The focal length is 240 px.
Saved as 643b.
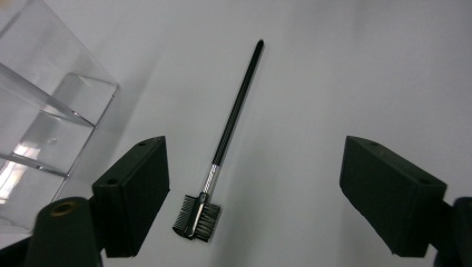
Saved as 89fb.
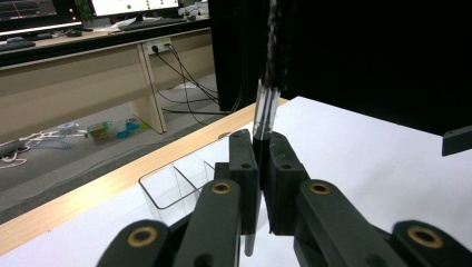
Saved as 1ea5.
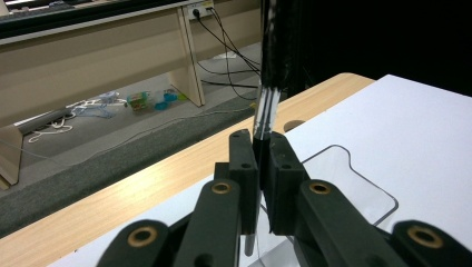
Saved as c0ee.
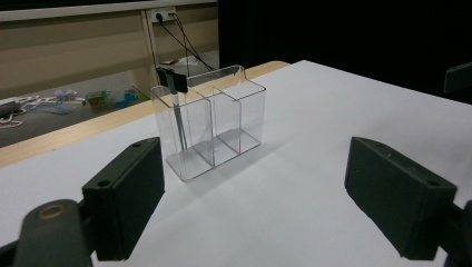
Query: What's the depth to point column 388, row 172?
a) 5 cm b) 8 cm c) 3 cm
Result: b
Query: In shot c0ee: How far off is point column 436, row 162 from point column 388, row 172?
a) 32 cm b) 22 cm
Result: a
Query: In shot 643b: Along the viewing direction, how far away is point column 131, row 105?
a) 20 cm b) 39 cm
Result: a
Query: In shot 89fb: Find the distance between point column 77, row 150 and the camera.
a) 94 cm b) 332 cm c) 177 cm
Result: c
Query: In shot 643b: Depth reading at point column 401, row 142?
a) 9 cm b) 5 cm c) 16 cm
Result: c
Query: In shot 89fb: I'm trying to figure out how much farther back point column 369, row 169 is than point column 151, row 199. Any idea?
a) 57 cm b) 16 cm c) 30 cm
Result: b
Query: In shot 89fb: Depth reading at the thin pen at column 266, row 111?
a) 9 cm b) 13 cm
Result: a
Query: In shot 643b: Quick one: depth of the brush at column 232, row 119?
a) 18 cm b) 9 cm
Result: a
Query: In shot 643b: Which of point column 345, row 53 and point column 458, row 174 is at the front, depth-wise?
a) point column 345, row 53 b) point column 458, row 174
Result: b
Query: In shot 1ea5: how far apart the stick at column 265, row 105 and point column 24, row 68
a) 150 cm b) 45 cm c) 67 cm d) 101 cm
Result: a
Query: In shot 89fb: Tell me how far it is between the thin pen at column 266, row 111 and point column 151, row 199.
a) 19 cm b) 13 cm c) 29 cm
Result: a
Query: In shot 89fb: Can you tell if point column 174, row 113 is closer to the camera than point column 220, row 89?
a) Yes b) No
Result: b
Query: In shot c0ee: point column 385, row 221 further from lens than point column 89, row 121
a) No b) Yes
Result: a
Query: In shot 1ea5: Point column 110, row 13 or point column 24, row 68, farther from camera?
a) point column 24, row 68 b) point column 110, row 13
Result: a
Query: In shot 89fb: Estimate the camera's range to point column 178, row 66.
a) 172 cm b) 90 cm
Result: a
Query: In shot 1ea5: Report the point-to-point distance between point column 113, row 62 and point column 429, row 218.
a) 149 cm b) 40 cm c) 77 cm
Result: a
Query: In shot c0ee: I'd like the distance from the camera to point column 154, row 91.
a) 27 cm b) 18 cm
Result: a
